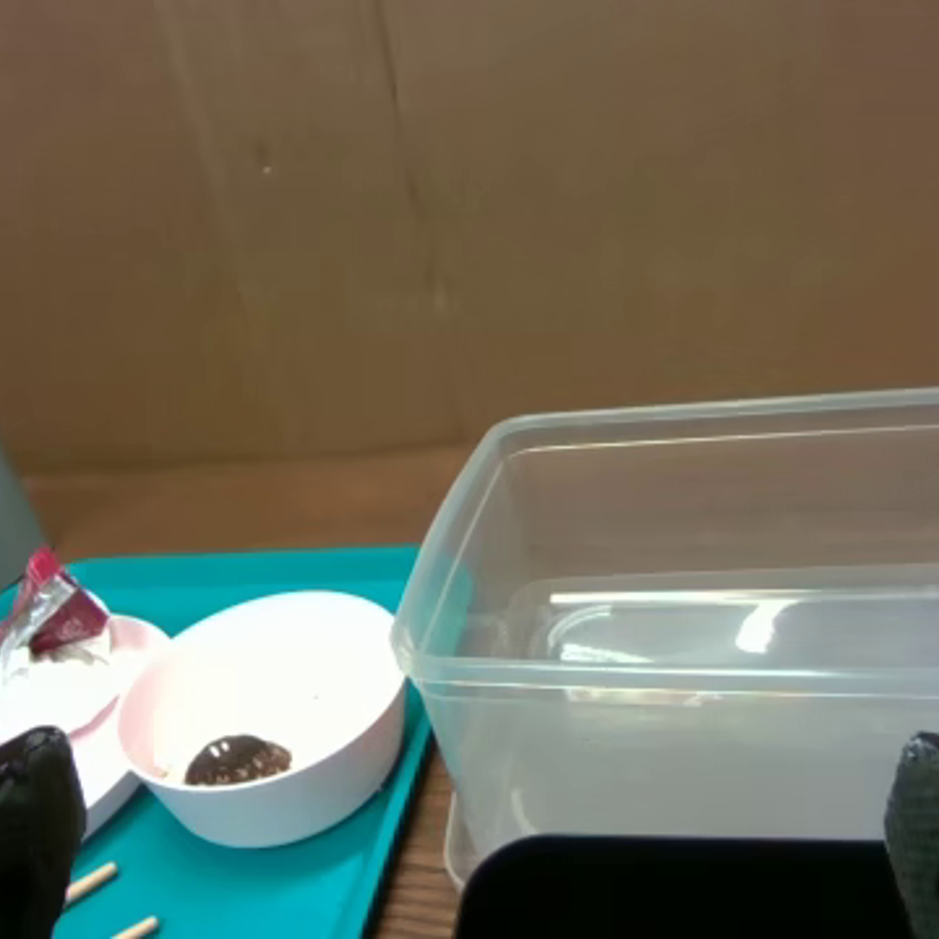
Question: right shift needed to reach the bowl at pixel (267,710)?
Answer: no

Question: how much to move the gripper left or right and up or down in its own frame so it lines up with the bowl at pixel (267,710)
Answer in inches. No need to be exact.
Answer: 4 in left, then 7 in down.

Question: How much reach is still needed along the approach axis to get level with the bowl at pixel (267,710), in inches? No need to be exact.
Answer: 9 in forward.

